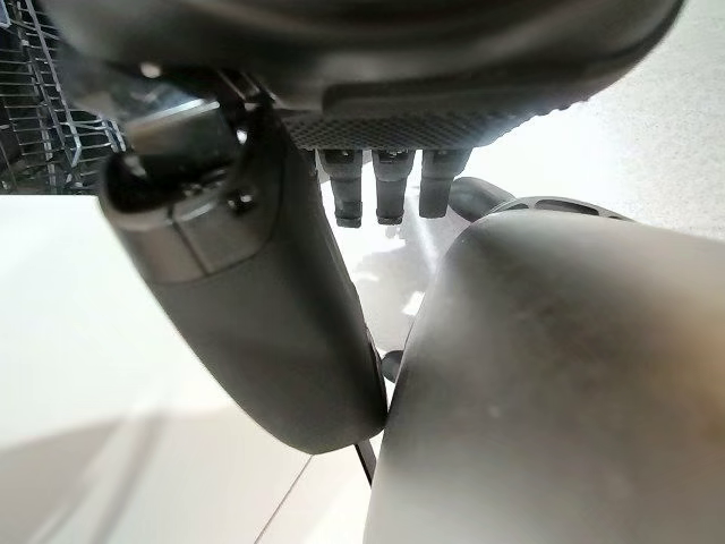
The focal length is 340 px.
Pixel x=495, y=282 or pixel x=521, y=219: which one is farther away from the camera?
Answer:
pixel x=521, y=219
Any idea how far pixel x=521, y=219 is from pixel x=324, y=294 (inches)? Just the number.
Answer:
2.8
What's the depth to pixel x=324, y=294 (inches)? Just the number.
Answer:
2.5
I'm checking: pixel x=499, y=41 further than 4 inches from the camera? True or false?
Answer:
false
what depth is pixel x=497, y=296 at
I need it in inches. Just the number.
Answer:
3.1
